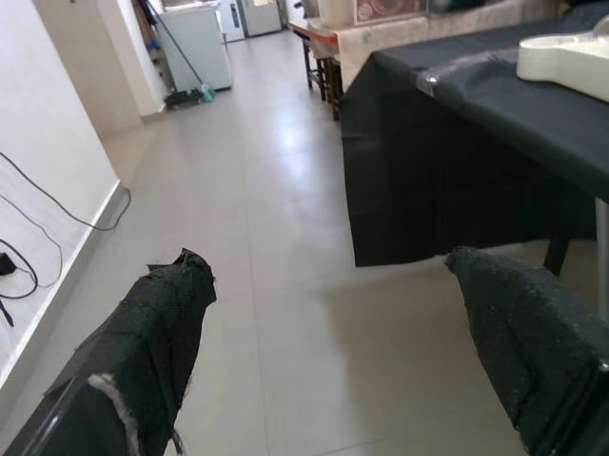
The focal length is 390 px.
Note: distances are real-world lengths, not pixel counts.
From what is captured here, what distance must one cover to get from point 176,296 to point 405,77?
59.4 centimetres

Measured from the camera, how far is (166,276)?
0.271 ft

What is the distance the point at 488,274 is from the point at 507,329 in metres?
0.012

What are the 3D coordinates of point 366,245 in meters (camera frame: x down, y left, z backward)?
(0.042, -0.146, -1.012)

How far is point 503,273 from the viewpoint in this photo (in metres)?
0.080

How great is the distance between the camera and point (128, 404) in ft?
0.208

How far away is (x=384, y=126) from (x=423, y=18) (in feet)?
1.384

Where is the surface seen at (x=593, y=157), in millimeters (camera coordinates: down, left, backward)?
(-53, -207, -285)

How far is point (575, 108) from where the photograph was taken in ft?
1.186

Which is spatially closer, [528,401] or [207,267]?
[528,401]

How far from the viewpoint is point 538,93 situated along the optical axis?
410 mm

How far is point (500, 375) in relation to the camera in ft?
0.271

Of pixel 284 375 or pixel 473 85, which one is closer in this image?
pixel 473 85

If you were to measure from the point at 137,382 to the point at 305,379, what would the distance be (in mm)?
952

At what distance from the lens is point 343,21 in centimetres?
103.3

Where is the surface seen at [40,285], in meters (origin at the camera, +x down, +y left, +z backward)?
(0.180, 0.869, -1.246)

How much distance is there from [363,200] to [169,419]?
34.23 inches

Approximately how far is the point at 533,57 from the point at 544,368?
48.8cm

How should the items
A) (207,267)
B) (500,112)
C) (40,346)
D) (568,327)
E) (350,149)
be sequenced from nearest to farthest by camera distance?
(568,327) → (207,267) → (500,112) → (350,149) → (40,346)

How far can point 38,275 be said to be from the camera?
1.245 metres

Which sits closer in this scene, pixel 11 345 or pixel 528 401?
pixel 528 401

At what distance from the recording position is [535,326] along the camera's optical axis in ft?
0.229

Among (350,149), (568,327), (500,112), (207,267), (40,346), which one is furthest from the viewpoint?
(40,346)
